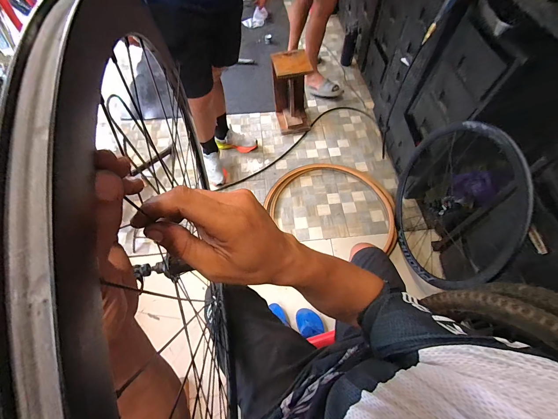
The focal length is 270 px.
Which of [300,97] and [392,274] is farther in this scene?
[300,97]

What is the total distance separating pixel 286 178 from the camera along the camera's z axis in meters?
1.50

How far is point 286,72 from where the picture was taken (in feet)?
4.38

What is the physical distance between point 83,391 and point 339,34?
9.257 feet

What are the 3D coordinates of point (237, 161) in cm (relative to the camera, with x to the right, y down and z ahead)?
(-24.3, -28.2, 157.0)

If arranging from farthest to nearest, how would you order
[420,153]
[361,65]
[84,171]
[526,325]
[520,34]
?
[361,65] → [420,153] → [520,34] → [526,325] → [84,171]

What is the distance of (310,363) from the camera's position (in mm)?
576

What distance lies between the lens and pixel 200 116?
1.13m

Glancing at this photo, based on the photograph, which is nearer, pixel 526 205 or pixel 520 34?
pixel 526 205

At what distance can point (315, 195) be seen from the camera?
56.52 inches

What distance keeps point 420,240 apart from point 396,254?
12.9 cm

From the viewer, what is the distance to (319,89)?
1.79 metres

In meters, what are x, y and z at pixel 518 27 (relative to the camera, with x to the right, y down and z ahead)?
(0.774, -0.589, 0.860)

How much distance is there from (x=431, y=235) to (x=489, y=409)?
112.9 cm

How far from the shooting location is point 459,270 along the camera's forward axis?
3.464ft

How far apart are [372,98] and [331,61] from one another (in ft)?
1.75

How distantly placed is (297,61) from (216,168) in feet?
2.33

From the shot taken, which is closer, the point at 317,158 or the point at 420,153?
the point at 420,153

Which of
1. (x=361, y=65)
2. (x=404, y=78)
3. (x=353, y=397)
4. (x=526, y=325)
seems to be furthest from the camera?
(x=361, y=65)

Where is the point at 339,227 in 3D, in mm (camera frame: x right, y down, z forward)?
(308, 92, 1342)

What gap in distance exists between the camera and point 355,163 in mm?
1533

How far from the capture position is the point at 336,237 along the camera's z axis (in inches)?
51.60

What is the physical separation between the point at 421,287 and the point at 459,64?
90.8cm
